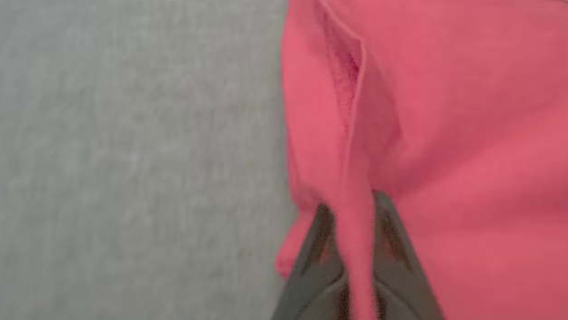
Estimate the distance that separates point (505, 111) and point (521, 17).
1: 46 mm
2: 85 mm
Answer:
1
Estimate the camera's range to point (521, 17).
1: 147 mm
2: 68 mm
3: 216 mm
4: 100 mm
Answer:
1
Let me know the depth of point (4, 171).
1: 224 mm
2: 119 mm
Answer:
2
